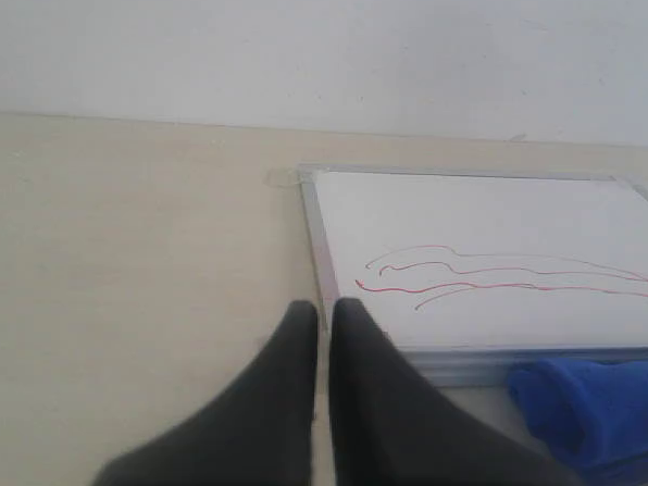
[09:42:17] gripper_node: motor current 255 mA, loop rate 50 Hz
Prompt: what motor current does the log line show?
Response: the log line shows a motor current of 255 mA.

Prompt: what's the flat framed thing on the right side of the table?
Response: it looks like a small whiteboard with a few wavy lines drawn on it.

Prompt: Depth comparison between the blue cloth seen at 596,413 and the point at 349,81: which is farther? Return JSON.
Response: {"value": "point at 349,81"}

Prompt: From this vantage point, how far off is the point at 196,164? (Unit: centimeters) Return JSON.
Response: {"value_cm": 57.3}

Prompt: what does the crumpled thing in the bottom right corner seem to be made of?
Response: some kind of fabric

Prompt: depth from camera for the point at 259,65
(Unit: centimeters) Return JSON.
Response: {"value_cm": 62.3}

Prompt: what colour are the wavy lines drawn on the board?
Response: red

